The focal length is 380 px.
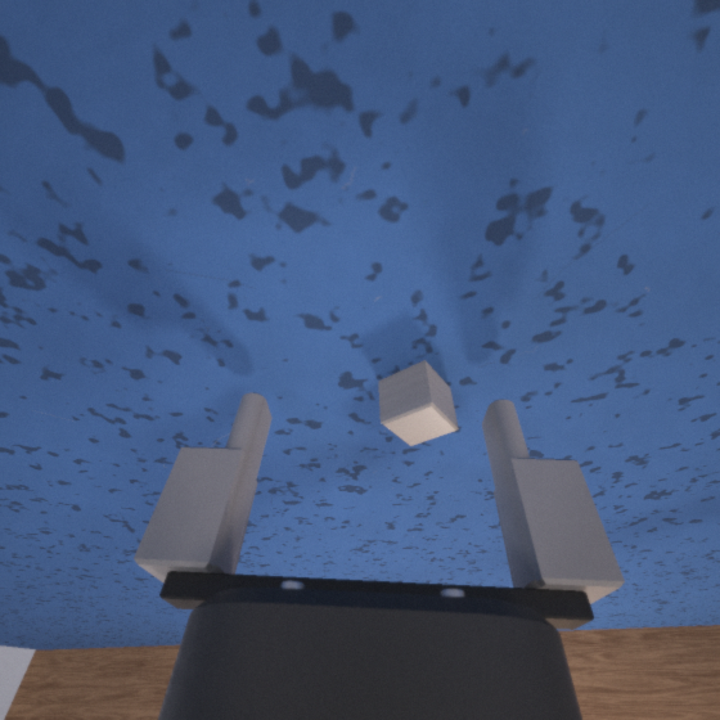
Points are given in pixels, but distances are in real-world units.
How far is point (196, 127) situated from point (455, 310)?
8.3 centimetres

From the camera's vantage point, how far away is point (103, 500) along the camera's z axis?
23.0 cm

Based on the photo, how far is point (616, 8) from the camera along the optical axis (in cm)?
6.7

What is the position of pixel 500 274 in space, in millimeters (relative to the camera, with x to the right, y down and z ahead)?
(41, -25, 109)

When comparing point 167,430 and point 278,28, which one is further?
point 167,430

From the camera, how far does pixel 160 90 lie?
7.6 cm

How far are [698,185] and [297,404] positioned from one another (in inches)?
5.47

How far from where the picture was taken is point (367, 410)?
0.524 feet

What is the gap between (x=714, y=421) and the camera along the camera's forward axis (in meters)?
0.17

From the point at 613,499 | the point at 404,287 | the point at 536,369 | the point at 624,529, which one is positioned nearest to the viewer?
the point at 404,287

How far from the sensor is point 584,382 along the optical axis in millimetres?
146

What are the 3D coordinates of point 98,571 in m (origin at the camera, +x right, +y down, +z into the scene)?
(-0.244, 0.197, 0.353)

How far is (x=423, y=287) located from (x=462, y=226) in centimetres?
2.1

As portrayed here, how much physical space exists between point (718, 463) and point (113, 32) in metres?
0.29

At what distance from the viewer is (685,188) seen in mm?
91

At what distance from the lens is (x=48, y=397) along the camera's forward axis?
0.499 ft

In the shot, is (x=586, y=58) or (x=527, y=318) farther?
(x=527, y=318)

